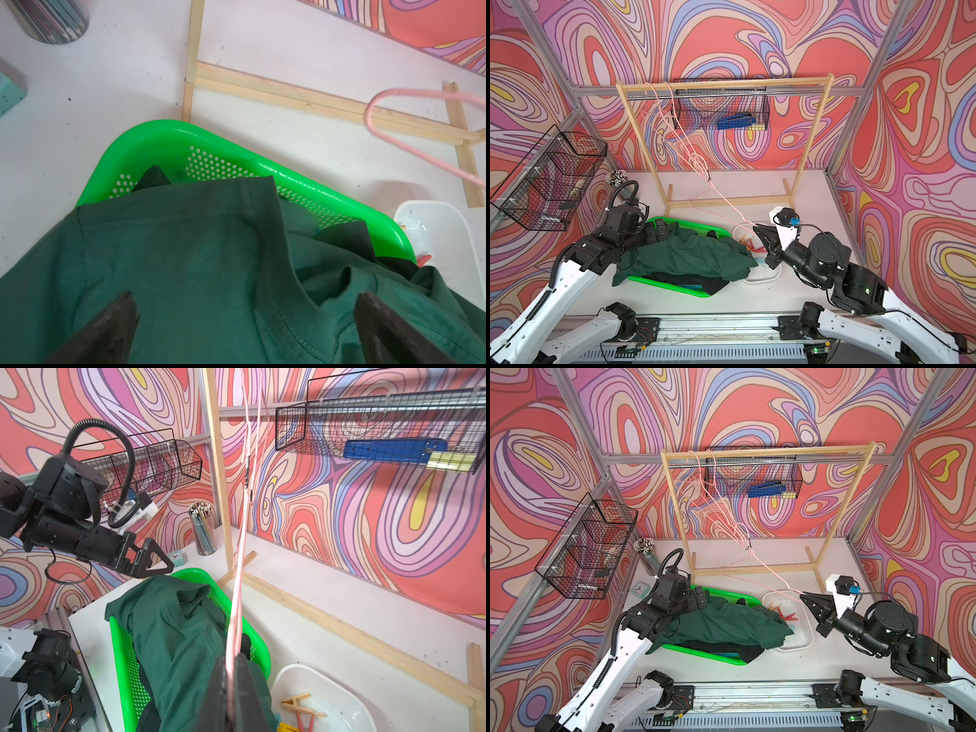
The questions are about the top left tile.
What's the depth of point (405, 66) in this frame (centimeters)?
The depth is 51.3 cm.
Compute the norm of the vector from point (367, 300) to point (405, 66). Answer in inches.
About 24.1 in, straight-line.
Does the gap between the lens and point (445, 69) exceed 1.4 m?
No.
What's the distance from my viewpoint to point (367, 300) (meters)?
Its depth is about 0.087 m.
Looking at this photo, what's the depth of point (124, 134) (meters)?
Roughly 0.215 m from the viewpoint.
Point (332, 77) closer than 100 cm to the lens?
Yes.
